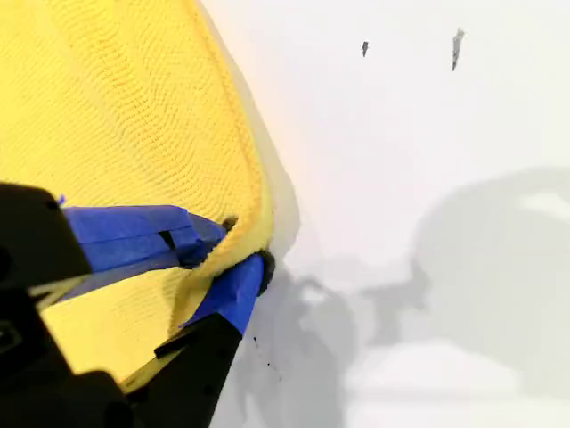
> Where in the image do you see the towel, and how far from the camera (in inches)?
[116, 116], 6.3 inches
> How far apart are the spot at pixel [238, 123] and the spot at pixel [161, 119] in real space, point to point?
About 1.3 inches, straight-line.
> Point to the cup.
The camera can't see the cup from here.
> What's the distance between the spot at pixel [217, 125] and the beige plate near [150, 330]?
I don't see a beige plate.
